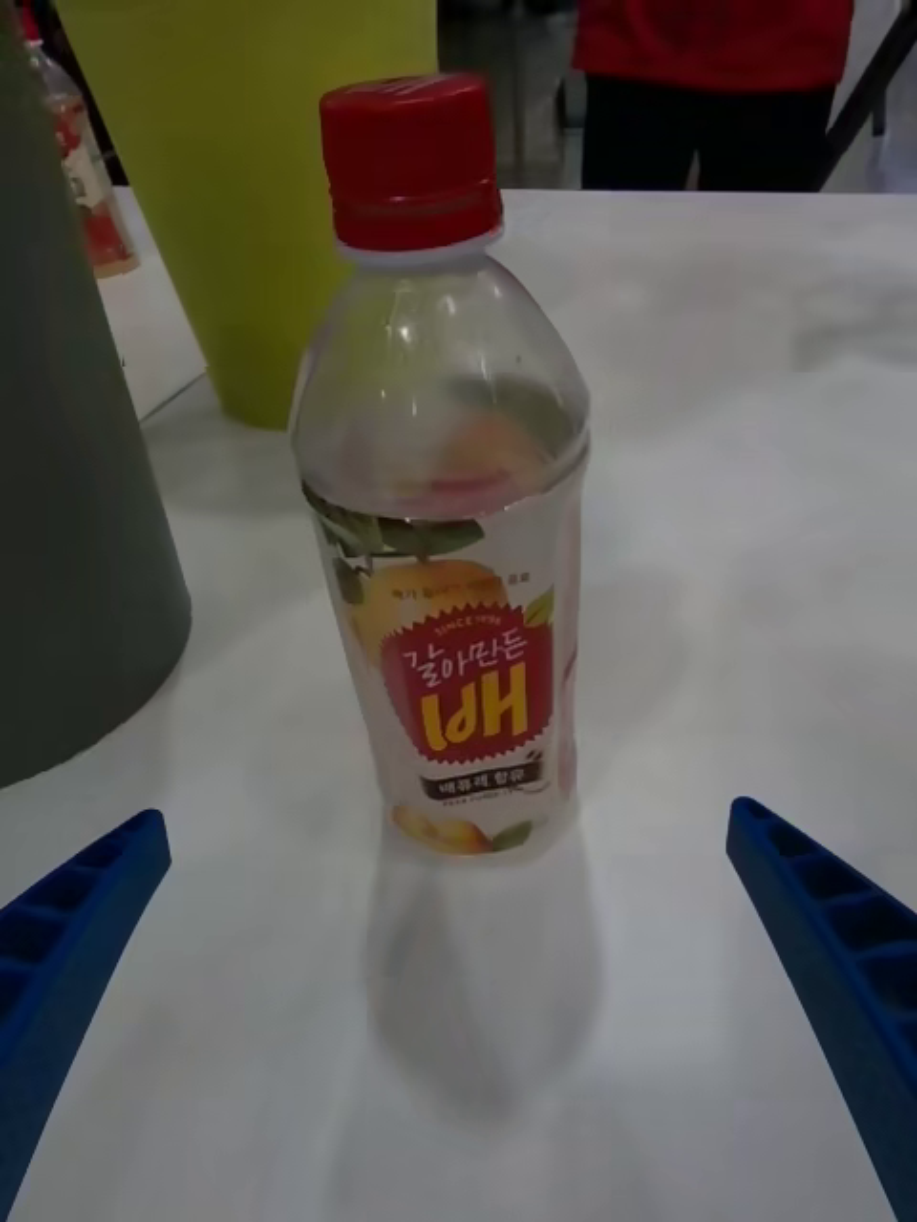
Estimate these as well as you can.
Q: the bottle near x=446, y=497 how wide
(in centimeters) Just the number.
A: 6.1
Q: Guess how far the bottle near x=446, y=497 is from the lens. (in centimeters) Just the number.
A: 14.6
